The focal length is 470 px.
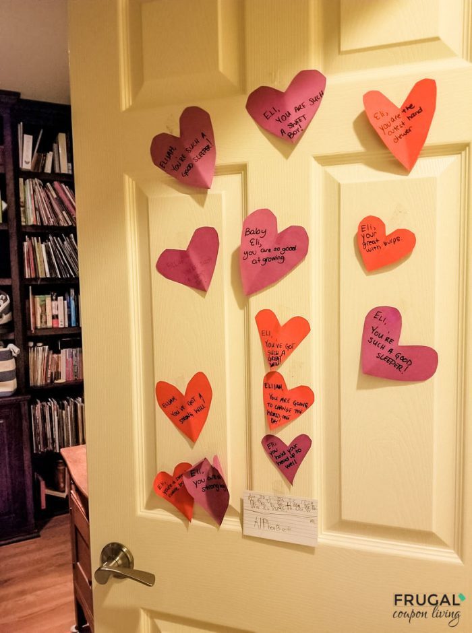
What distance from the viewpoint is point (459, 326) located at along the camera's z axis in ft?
2.47

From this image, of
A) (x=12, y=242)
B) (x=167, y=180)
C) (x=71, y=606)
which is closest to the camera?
(x=167, y=180)

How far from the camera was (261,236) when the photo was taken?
0.83 m

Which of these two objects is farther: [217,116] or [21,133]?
[21,133]

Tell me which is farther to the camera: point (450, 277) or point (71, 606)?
point (71, 606)

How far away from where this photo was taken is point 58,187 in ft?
10.2

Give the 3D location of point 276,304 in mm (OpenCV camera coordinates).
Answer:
(72, -22, 841)

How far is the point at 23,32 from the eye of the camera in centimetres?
215

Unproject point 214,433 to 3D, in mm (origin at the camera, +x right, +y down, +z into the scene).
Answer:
(-40, 221, 896)

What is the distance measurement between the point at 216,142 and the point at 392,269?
383 millimetres

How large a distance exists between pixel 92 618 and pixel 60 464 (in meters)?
1.65

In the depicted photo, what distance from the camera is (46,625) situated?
218 centimetres

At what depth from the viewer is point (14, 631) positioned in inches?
84.3

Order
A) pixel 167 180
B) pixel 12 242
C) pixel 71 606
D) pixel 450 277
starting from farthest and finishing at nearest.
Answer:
pixel 12 242
pixel 71 606
pixel 167 180
pixel 450 277

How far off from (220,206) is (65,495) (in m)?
2.94

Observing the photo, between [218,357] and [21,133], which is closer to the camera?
[218,357]

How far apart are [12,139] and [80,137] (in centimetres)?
236

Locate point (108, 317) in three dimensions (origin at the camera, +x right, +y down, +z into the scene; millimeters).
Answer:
(-254, 2, 949)

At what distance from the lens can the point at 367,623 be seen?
32.2 inches

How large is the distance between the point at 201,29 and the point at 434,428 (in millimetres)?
794

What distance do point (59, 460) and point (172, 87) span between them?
2.89m

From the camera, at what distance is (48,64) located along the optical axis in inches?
98.4

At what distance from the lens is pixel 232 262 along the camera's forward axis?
2.83ft
